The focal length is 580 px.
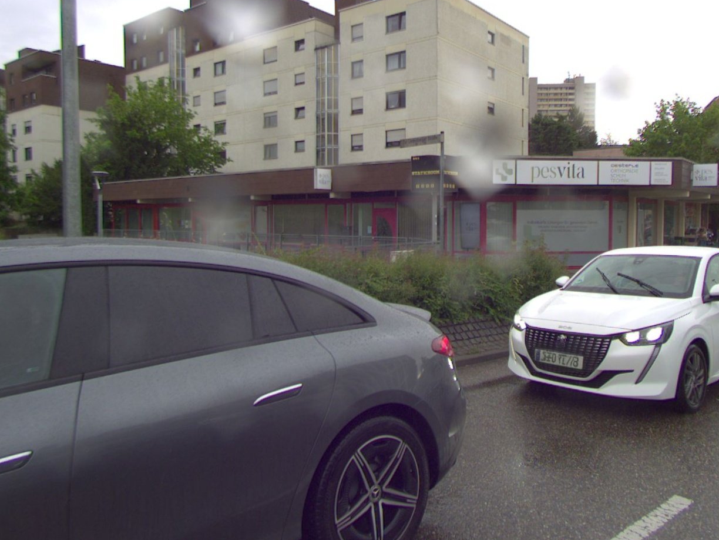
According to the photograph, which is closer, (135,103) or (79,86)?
(79,86)

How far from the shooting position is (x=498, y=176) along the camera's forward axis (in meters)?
20.0

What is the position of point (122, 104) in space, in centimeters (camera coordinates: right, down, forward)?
(-1556, -1047, 3800)

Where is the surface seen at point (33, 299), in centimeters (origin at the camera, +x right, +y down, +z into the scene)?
(-120, 10, 218)

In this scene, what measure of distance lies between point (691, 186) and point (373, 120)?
25.6 metres

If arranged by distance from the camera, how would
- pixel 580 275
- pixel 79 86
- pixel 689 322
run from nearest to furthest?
pixel 689 322
pixel 79 86
pixel 580 275

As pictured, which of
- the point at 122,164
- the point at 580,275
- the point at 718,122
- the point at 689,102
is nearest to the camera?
the point at 580,275

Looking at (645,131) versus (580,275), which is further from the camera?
(645,131)

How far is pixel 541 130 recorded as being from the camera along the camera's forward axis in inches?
2686

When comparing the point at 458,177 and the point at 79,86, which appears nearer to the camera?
the point at 79,86

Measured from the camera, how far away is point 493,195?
69.8ft

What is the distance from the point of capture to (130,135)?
38.0 meters

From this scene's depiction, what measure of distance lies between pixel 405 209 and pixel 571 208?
6425 mm

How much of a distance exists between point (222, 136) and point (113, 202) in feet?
61.1

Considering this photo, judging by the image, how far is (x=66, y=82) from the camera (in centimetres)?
571

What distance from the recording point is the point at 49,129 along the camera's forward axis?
59.7 m

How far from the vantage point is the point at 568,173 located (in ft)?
66.2

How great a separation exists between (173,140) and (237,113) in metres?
10.0

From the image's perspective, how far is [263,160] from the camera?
2022 inches

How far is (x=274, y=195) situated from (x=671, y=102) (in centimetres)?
3386

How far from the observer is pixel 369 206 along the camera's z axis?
1034 inches

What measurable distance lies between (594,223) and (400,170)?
7551mm

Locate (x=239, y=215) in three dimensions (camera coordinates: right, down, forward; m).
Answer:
(-6.19, -2.72, 30.27)
